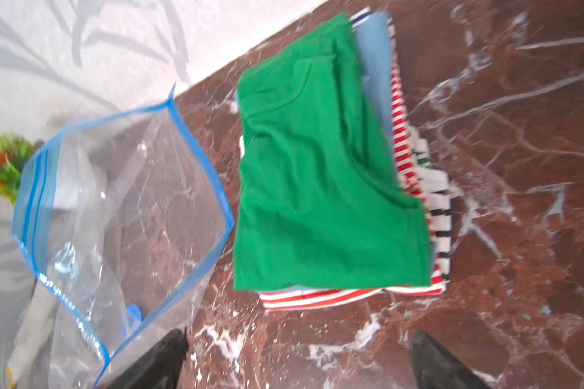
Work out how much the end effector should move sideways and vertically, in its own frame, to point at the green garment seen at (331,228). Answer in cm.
Shift 3.2cm to the right and 2.5cm down.
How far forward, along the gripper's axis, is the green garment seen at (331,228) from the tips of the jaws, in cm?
That'd be 12.4cm.
